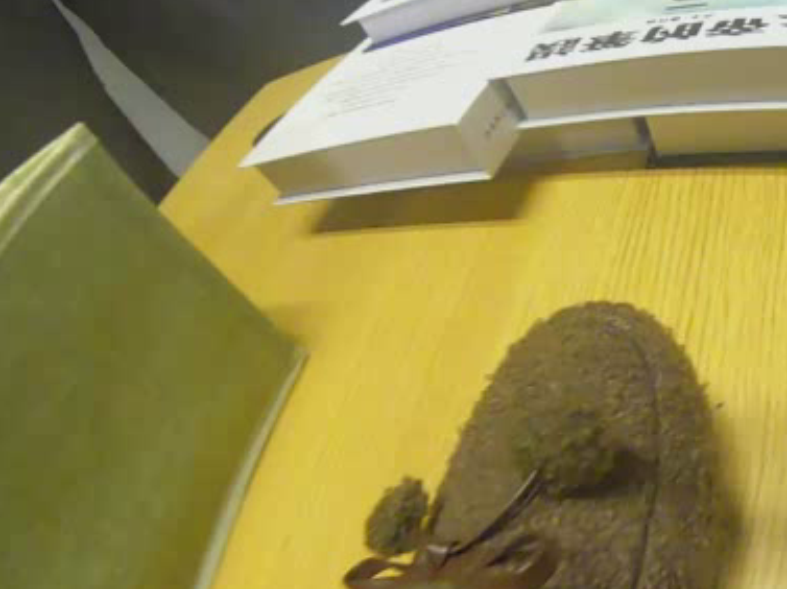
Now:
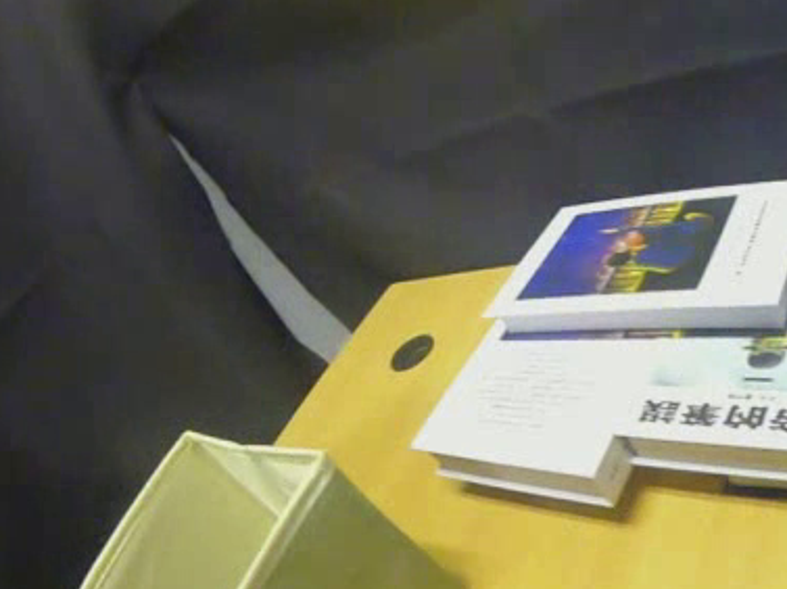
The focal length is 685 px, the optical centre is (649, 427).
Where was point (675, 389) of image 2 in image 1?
[574, 30]
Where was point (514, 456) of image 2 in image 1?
[360, 134]
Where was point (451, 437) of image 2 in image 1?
[287, 141]
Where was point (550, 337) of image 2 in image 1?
[422, 33]
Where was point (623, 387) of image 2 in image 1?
[506, 44]
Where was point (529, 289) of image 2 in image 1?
out of view
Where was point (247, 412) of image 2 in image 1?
hidden
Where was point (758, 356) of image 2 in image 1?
out of view
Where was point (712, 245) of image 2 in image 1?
out of view
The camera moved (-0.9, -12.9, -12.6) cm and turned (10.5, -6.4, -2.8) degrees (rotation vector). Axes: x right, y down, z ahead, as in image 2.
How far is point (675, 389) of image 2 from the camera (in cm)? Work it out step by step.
Same point in image 1: (574, 30)
Lens distortion: too large to triangulate
Estimated depth: about 42.5 cm
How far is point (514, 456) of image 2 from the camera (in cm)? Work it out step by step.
Same point in image 1: (360, 134)
Lens distortion: too large to triangulate
Estimated depth: about 43.4 cm
